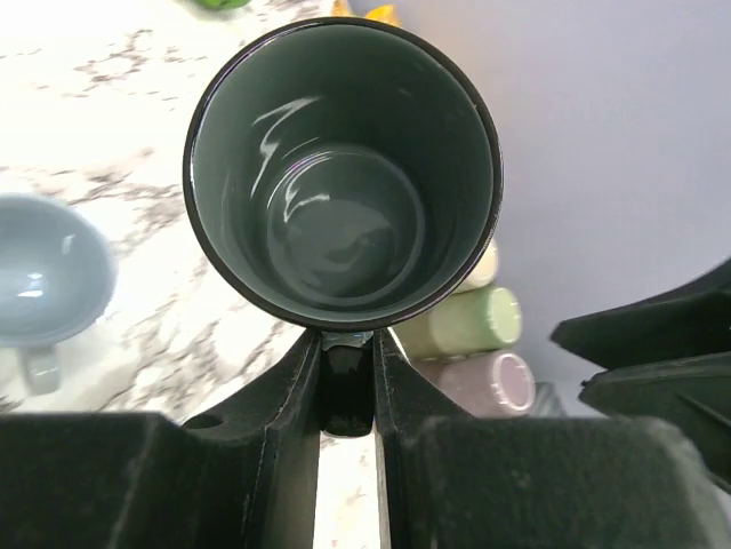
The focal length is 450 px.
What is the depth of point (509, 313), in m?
0.58
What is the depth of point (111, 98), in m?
0.38
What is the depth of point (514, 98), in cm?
60.3
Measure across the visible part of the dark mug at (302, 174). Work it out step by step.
True span ≈ 8.8 cm
Edge pixels: (183, 174), (501, 174)
Span in the image = 501 − 183 = 318 px
